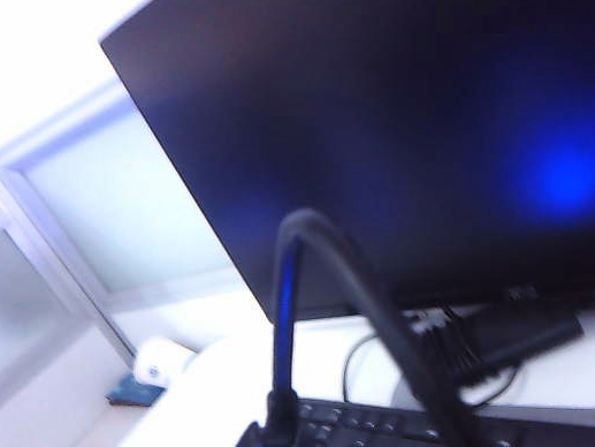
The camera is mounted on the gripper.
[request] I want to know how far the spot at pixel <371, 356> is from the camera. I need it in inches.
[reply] 22.1 in.
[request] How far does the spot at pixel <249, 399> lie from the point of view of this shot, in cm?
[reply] Estimated at 60.8 cm.
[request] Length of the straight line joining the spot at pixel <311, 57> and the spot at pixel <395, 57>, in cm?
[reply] Roughly 6.3 cm in a straight line.
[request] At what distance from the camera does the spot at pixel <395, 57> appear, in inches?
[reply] That's 13.1 in.
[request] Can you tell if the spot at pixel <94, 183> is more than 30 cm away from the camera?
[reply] yes
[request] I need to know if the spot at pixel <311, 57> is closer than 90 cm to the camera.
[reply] yes
